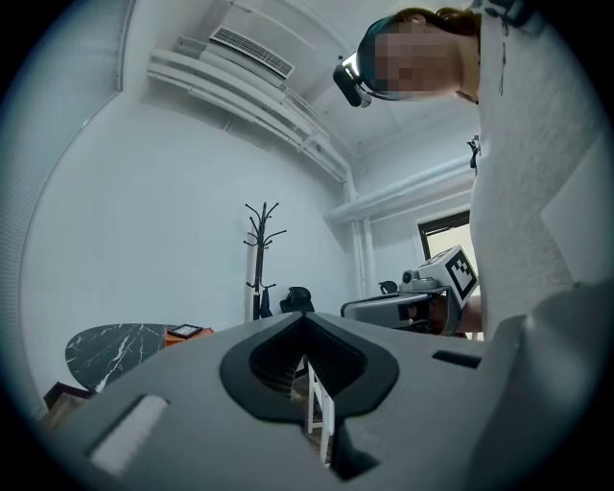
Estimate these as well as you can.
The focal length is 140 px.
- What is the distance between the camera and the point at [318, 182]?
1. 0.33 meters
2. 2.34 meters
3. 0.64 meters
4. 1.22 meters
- 2.
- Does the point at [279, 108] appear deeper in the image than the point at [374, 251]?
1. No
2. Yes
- 1.
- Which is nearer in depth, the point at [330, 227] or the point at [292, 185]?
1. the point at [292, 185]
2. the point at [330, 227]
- 1.
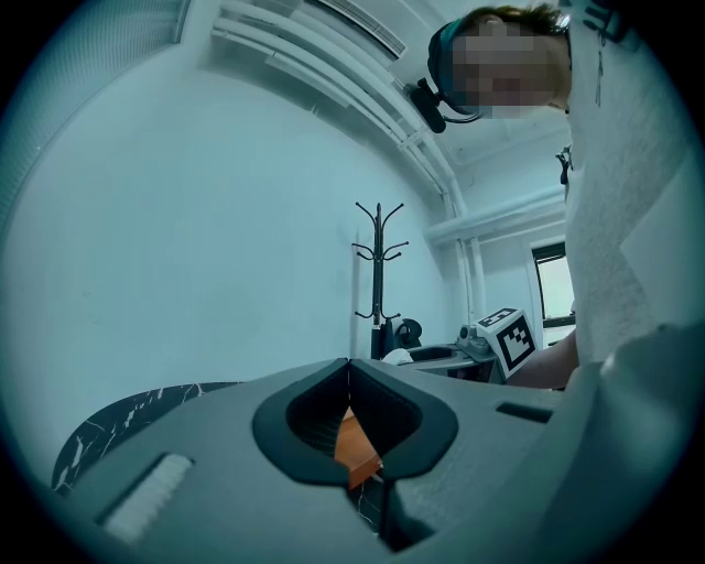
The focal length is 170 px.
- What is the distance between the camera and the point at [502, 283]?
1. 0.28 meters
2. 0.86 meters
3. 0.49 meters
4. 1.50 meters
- 4.
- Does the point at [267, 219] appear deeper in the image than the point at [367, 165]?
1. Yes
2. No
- 2.
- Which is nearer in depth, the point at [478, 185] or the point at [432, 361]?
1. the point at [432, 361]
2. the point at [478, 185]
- 1.
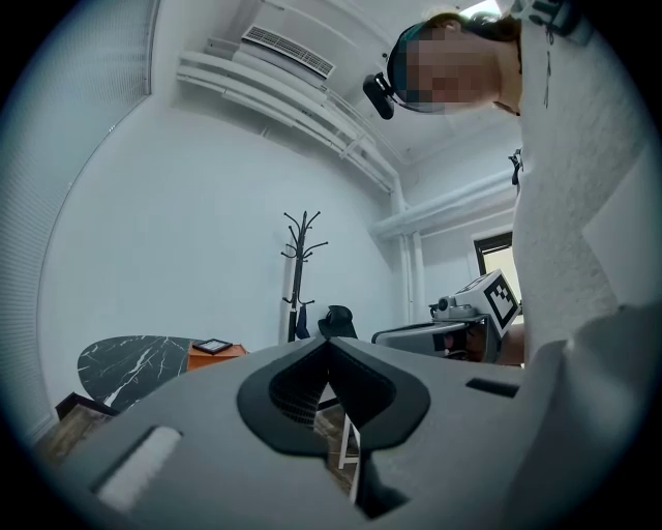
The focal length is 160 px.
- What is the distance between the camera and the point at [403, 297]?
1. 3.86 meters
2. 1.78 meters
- 2.
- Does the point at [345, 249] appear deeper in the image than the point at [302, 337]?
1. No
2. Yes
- 2.
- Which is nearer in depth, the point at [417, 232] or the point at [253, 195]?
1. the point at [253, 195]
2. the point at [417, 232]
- 1.
